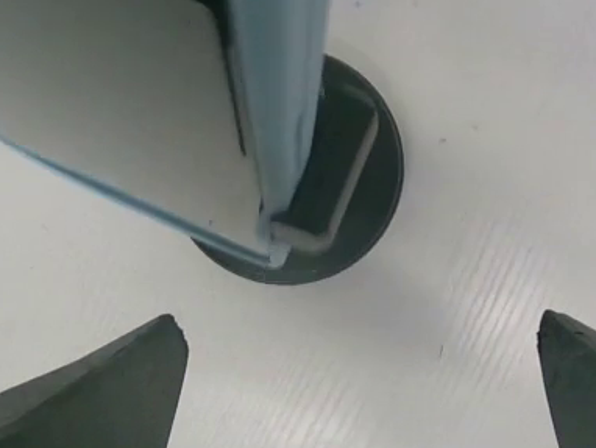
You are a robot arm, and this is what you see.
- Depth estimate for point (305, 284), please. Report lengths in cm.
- It's about 29.6 cm away.
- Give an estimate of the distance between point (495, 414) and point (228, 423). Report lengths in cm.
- Roughly 13.1 cm.
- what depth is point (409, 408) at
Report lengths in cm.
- It's about 28.8 cm away.
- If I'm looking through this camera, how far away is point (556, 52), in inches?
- It's 11.0 in away.
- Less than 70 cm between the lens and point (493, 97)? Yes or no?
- yes
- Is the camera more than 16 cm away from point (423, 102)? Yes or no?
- yes
